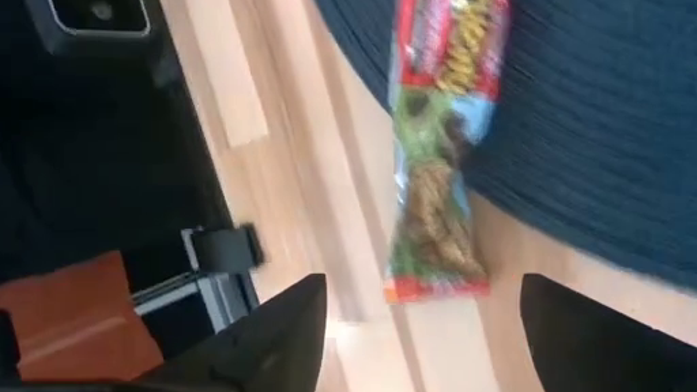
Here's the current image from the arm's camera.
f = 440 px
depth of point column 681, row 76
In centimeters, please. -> 11.2
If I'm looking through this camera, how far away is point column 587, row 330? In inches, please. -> 2.9
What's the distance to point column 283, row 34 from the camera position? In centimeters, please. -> 20.1
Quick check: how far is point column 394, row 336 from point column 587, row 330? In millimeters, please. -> 138
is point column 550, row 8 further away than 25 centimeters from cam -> No
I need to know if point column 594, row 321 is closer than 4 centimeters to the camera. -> No
